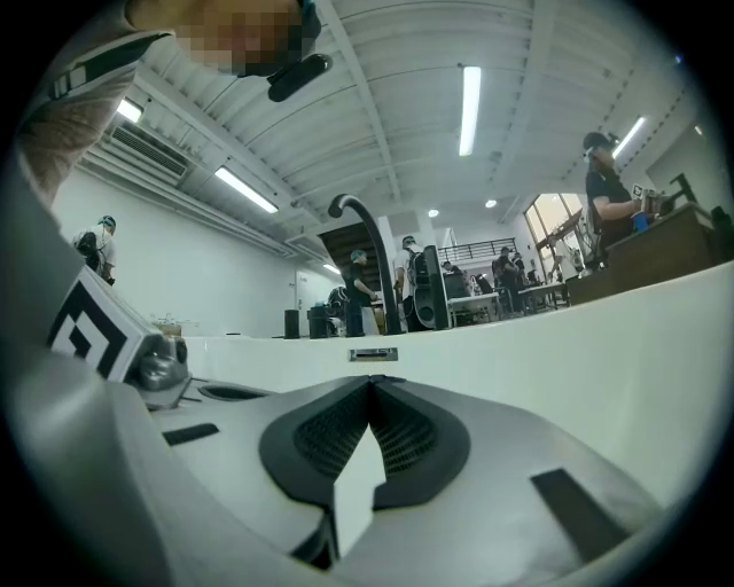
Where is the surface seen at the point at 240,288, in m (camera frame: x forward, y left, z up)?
(3.043, 2.574, 0.070)

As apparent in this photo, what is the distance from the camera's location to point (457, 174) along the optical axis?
7.849 feet

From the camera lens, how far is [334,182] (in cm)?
235.5

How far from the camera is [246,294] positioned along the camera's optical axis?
315.8cm

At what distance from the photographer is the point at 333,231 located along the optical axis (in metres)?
3.790

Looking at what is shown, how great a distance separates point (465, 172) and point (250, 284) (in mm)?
4595

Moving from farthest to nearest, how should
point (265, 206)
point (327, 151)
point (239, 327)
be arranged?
1. point (239, 327)
2. point (265, 206)
3. point (327, 151)

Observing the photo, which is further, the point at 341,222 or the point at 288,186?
the point at 341,222

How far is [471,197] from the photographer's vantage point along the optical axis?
2.642 metres

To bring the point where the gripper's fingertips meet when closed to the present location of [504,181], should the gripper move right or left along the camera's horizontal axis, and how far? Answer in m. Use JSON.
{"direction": "right", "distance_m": 2.507}

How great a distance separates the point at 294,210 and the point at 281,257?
1.516 metres

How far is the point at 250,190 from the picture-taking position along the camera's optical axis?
1933 millimetres

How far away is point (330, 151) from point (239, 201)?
74.33 inches

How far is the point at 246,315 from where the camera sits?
10.202 ft

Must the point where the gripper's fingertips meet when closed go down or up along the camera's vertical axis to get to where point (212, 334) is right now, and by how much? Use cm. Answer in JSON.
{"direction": "down", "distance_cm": 69.5}

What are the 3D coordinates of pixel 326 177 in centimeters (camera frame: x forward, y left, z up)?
(237.8, 64.9, 178.7)

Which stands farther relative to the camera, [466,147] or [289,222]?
[289,222]

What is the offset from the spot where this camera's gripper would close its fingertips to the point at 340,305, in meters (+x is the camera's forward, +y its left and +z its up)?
(2.388, 0.399, -0.147)

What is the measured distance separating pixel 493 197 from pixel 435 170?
4.138ft

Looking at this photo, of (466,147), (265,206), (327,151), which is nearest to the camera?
(466,147)

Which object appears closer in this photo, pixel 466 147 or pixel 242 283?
pixel 466 147

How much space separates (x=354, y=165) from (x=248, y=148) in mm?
1489

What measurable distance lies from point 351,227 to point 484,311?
303.2cm

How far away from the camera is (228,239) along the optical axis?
2.771 m

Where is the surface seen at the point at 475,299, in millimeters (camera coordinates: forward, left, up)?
(2091, -1425, -106)

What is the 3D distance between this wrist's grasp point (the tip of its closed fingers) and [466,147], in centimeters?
259.1

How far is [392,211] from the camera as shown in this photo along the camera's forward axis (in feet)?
9.654
